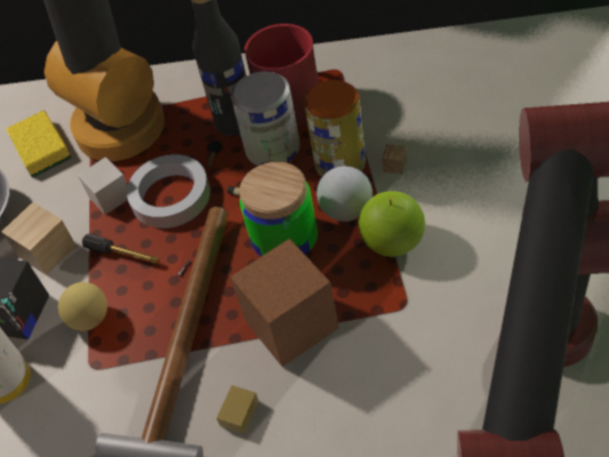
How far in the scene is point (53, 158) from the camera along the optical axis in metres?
1.15

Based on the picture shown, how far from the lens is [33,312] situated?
98.8 centimetres

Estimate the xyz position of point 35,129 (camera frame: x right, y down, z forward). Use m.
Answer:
(-0.386, -0.142, 1.174)

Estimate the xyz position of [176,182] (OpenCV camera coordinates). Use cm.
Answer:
(-17.2, -6.2, 111.0)

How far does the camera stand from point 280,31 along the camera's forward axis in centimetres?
112.3

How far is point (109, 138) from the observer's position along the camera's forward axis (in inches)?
44.41

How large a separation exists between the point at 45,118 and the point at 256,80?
34.5 centimetres

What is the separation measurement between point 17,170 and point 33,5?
39.5cm

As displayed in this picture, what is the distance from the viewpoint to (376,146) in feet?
3.63

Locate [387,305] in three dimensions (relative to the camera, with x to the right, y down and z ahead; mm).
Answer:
(94, 87, 952)

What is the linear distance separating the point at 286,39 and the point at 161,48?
437 millimetres

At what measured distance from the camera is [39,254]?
1014mm

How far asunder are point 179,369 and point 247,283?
127 millimetres

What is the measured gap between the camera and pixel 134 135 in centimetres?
112.6

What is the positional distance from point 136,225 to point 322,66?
367 mm

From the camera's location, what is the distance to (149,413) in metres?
0.88

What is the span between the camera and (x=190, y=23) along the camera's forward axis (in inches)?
57.26
